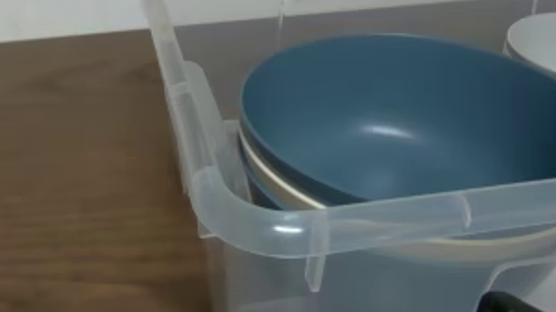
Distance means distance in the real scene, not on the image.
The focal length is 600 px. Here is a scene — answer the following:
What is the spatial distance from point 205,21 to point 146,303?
0.629 feet

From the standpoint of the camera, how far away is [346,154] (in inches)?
14.01

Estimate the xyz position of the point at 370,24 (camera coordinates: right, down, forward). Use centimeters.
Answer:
(6.4, -9.4, 44.2)

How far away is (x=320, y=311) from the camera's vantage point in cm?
20.5

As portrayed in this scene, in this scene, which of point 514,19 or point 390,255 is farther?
point 514,19

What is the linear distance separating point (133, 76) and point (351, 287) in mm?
371

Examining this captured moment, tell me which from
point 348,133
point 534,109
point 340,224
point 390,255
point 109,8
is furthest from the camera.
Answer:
point 109,8

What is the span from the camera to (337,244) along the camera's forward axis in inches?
6.60

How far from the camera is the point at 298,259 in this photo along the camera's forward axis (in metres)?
0.181

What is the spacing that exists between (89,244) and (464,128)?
8.83 inches

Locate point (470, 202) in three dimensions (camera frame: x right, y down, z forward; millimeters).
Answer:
(52, 12, 178)

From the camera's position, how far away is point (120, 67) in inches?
20.96

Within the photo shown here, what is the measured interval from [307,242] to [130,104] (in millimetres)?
345

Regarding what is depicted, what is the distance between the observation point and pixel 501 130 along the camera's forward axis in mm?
346

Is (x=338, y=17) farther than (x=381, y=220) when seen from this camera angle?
Yes

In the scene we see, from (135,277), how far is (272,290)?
0.153 meters

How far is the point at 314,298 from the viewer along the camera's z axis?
7.84 inches

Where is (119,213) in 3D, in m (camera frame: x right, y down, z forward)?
(-0.100, 0.036, 0.368)

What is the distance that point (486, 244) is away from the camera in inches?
7.88

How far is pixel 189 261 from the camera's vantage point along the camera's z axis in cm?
34.0

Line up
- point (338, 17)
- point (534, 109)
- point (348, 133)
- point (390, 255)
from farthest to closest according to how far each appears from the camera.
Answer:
point (338, 17) → point (348, 133) → point (534, 109) → point (390, 255)

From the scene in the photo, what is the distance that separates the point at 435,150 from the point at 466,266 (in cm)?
16.3

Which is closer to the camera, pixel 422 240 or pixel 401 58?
pixel 422 240
